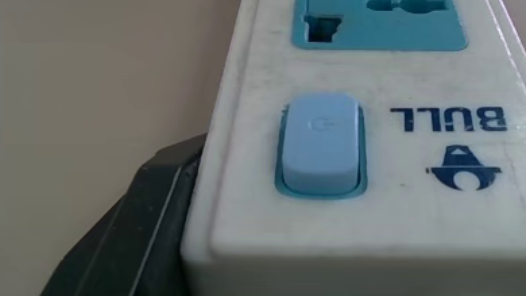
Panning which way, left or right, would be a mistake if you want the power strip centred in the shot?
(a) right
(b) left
b
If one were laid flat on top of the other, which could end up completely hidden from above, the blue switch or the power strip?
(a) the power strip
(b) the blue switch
b
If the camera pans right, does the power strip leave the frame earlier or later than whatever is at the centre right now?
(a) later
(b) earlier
a
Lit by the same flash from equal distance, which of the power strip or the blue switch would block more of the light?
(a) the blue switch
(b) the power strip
b
